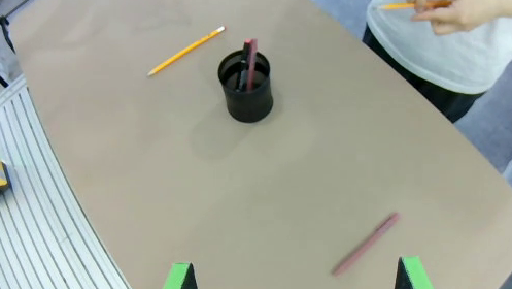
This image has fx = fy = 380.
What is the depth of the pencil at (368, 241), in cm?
59.8
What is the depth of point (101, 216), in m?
0.582
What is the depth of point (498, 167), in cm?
156.8
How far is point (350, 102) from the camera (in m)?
0.653
